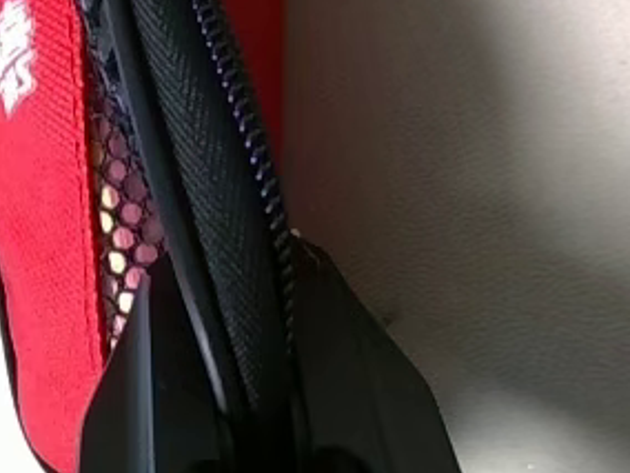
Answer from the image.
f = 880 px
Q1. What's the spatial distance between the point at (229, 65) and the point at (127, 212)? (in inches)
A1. 1.2 in

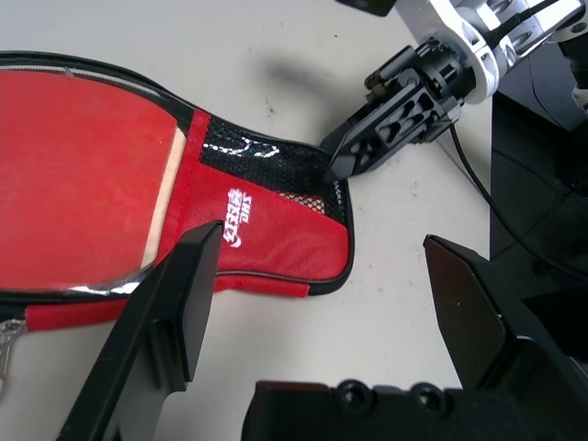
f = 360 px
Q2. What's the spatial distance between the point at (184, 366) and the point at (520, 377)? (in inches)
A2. 3.0 in

